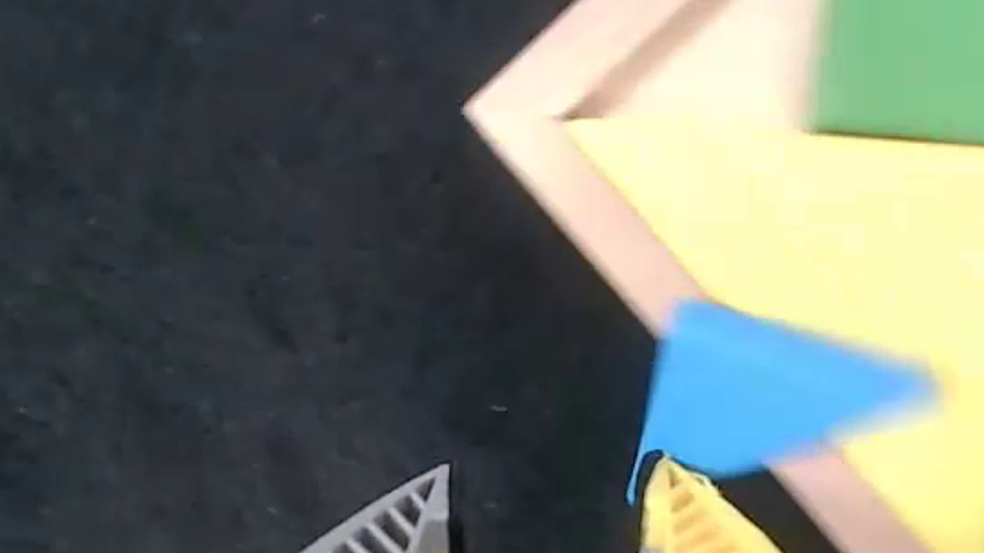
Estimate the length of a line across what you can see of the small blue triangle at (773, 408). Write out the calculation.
Physical size ≈ 2.3 cm
Opposite edges: (752, 317), (786, 459)
Size in pixels = √((786 − 752)² + (459 − 317)²) = 146 px
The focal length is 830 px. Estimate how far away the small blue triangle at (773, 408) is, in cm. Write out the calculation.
Distance = focal length × physical size ÷ size in pixels = 830 × 2.3 ÷ 146 = 13.1 cm
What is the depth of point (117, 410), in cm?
13.8
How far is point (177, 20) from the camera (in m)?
0.126
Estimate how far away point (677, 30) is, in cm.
12.1
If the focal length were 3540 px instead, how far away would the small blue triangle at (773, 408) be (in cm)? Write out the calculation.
Distance = focal length × physical size ÷ size in pixels = 3540 × 2.3 ÷ 146 = 55.8 cm
